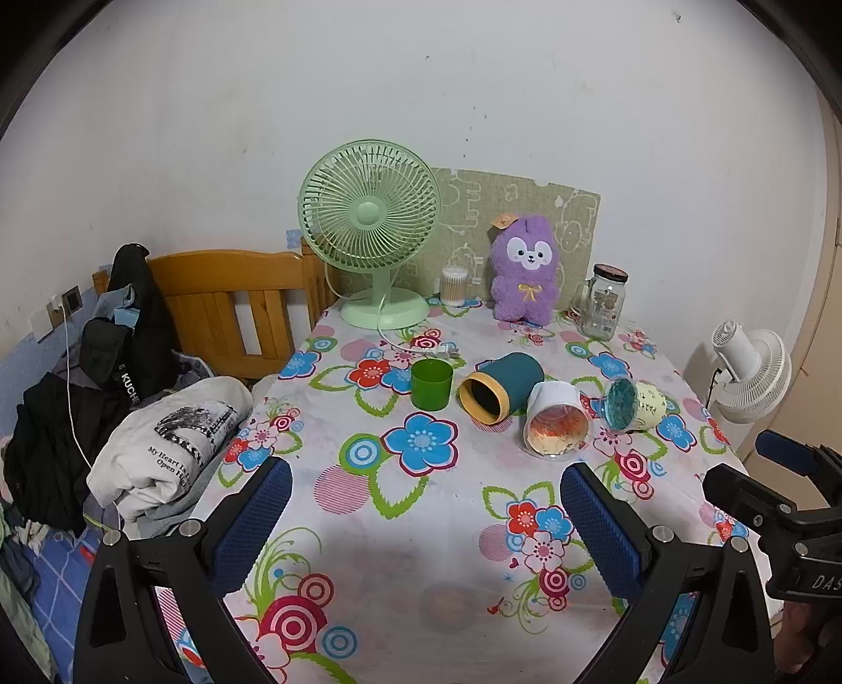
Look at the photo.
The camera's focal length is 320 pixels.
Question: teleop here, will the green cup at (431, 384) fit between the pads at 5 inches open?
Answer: Yes

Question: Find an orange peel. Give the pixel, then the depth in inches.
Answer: I'd need a view that shows the orange peel, and this one doesn't.

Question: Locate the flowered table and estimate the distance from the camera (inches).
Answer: (421, 526), 10.6 inches

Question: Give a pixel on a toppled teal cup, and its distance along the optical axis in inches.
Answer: (499, 387), 14.1 inches

